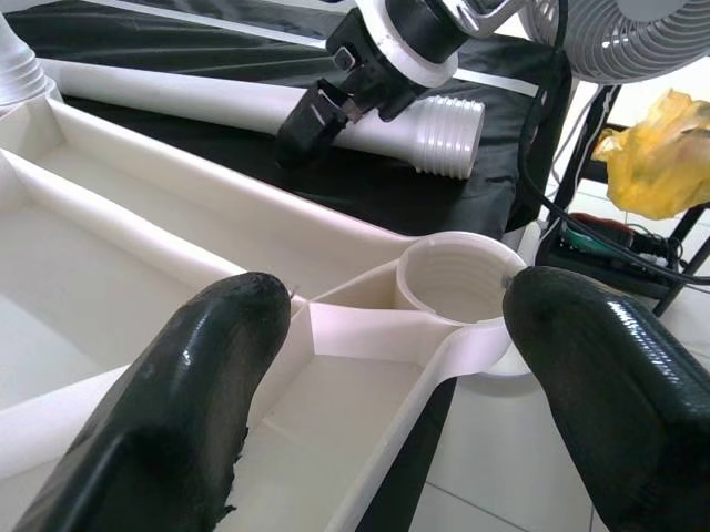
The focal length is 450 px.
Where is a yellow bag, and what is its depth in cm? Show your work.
Pixel: (661, 154)
Endpoints: (651, 103), (651, 220)
Apparent span = 220 − 103 = 117 px
Actual span ≈ 20.5 cm
Depth = focal length × actual span / apparent span = 450 × 20.5 / 117 = 78.8 cm
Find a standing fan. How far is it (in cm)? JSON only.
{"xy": [621, 33], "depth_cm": 37.1}
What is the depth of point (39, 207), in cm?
27.5
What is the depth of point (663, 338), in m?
0.065
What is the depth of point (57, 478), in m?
0.056
